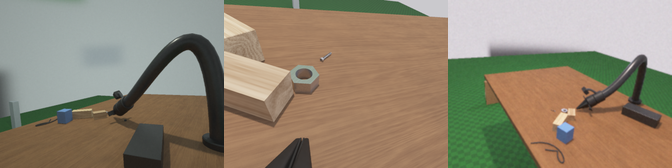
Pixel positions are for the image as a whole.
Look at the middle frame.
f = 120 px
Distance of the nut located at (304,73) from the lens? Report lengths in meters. 0.162 m
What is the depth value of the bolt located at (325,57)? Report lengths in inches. 7.9 in
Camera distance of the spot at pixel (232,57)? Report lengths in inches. 4.8 in
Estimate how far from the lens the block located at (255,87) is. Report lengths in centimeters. 10.2 cm
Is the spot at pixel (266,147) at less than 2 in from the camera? no
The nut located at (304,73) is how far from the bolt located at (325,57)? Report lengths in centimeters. 5.6 cm
